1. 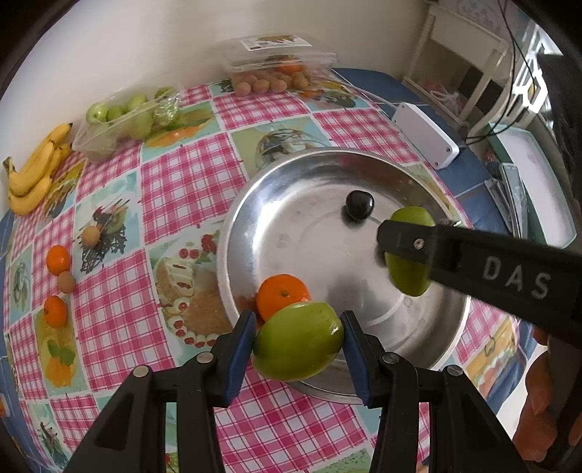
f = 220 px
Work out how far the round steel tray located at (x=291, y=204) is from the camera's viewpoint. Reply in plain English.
21.6 centimetres, roughly.
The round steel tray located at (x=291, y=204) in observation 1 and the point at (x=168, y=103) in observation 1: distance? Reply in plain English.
Estimated: 22.7 centimetres.
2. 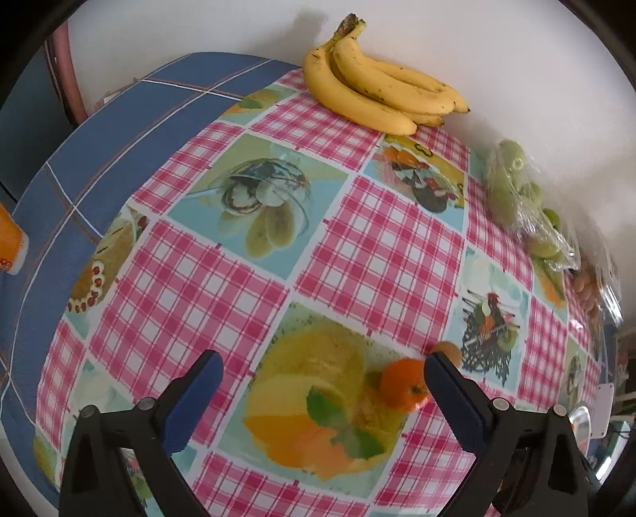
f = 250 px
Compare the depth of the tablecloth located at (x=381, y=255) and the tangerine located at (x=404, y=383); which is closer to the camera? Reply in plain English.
The tangerine sits closer.
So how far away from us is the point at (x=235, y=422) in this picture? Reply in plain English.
Estimated at 13.0 centimetres.
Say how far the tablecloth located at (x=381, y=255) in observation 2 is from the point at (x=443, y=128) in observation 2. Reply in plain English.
About 27.3 centimetres, straight-line.
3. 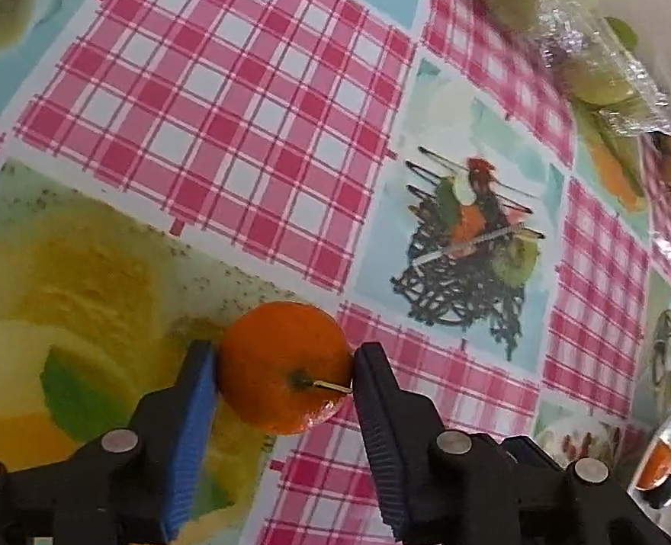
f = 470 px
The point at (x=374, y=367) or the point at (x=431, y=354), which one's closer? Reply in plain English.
Looks like the point at (x=374, y=367).
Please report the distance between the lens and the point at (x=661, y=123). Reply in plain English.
24.6 centimetres, roughly.
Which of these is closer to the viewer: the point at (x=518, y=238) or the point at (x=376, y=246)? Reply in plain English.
Going with the point at (x=376, y=246).
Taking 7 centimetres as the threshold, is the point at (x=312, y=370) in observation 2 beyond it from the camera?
Yes
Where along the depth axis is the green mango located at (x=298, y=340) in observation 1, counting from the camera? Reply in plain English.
Close to 9.7 centimetres.
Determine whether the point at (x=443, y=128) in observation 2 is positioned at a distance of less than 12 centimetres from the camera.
No
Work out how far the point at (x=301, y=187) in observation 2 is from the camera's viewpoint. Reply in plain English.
I'd say 19.5 centimetres.
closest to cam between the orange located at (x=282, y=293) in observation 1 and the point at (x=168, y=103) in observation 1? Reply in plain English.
The orange located at (x=282, y=293) in observation 1 is nearer.
